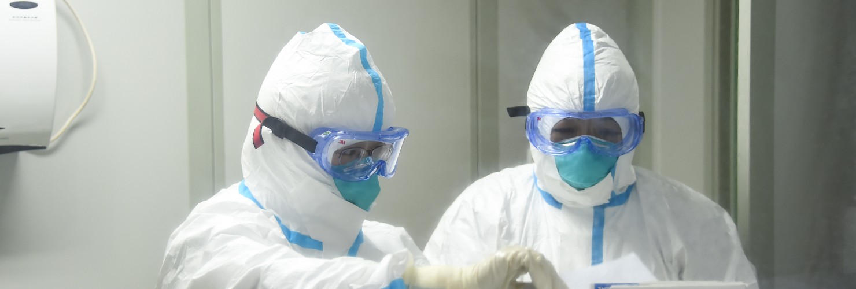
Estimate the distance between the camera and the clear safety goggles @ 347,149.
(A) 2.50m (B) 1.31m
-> B
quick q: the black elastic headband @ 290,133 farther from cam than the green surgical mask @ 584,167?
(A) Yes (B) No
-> B
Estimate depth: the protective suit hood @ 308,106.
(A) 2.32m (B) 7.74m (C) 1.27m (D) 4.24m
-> C
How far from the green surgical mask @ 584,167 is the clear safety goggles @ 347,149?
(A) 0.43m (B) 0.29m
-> A
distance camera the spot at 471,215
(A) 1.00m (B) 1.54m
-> B
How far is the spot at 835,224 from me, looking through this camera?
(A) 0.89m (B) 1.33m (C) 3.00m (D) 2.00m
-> B
